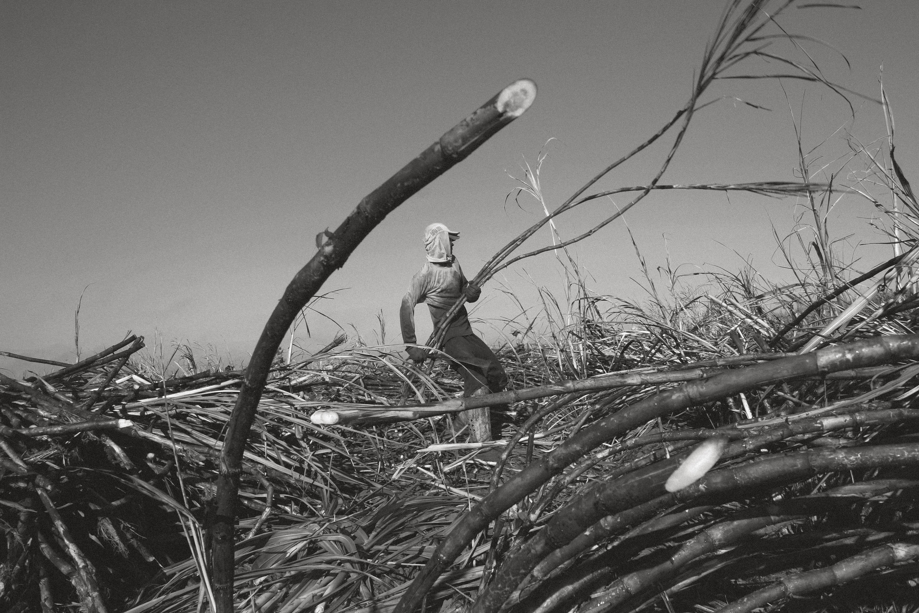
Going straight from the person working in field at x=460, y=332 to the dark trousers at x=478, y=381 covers 0.63 m.
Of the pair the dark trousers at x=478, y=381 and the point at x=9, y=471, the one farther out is the dark trousers at x=478, y=381.
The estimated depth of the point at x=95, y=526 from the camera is 2.50 m.
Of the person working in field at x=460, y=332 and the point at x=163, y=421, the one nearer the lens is the point at x=163, y=421.
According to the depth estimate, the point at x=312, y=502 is 2.86 m from the camera.
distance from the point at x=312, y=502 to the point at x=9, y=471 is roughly 1.12 m
